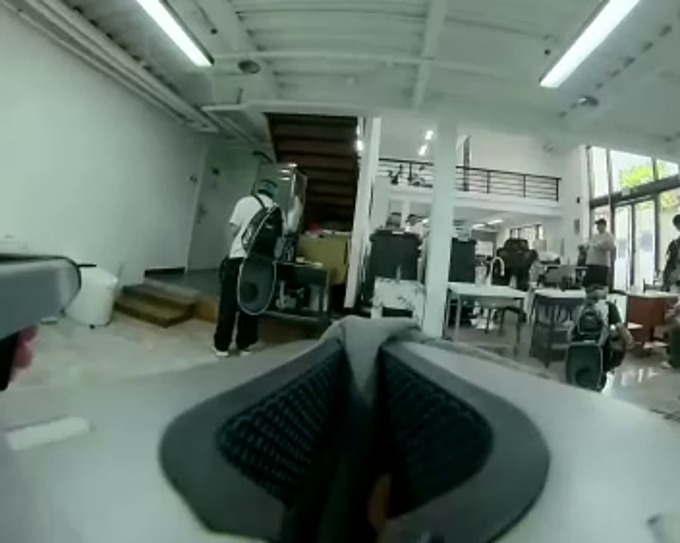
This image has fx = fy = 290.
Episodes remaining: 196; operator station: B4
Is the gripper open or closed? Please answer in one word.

Closed

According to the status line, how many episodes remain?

196 episodes

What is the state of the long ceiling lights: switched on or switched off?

Switched on

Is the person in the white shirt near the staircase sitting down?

No, standing.

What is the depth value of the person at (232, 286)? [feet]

8.0 feet

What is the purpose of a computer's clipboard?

It temporarily holds copied or cut data so that it can be pasted elsewhere.

